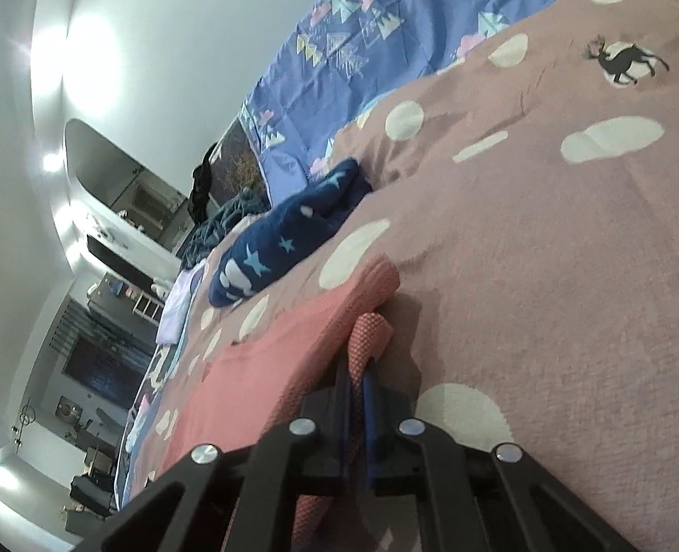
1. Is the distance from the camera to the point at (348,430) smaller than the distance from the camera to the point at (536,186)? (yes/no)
yes
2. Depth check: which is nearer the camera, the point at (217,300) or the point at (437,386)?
the point at (437,386)
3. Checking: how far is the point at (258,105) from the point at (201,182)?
approximately 0.548 meters
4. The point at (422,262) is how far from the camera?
approximately 0.154 meters
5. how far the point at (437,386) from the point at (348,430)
approximately 0.043 meters
